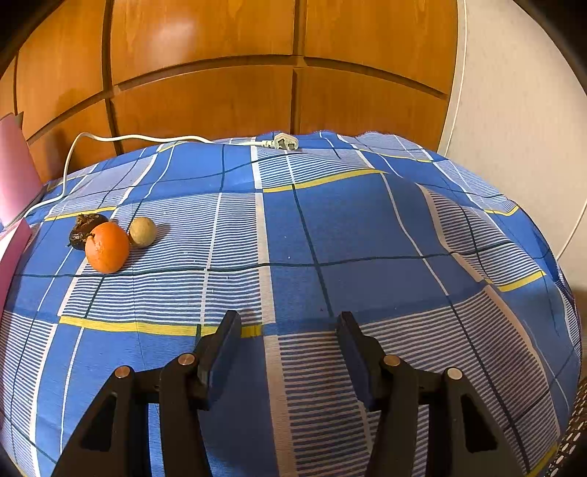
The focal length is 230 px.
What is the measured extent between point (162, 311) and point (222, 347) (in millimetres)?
66

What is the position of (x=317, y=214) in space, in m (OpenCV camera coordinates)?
(0.025, -0.038, 0.199)

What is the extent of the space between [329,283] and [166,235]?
139 mm

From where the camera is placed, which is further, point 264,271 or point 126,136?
point 126,136

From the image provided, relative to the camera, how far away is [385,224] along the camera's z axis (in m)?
0.19

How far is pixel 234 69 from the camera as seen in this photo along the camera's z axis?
11.58 inches

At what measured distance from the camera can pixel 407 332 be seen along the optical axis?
11.8 centimetres

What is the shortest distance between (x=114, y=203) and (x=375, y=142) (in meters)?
0.45

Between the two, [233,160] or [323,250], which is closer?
[323,250]

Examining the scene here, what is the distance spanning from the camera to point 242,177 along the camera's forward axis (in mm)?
243

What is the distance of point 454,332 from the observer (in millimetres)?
115

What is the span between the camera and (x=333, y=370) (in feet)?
0.34

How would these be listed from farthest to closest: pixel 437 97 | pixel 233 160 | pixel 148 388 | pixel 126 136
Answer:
pixel 437 97, pixel 126 136, pixel 233 160, pixel 148 388

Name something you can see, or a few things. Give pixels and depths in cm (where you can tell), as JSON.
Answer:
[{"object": "plug", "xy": [284, 142], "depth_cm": 29.3}, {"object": "dark fruit", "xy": [83, 229]}, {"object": "tan ball", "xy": [142, 230], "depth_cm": 15.1}]

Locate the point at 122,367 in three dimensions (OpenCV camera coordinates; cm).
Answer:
(-6.3, 4.2, 6.0)

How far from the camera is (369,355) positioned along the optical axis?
76 millimetres

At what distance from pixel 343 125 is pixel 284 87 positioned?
0.15 metres

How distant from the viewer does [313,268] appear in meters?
0.15
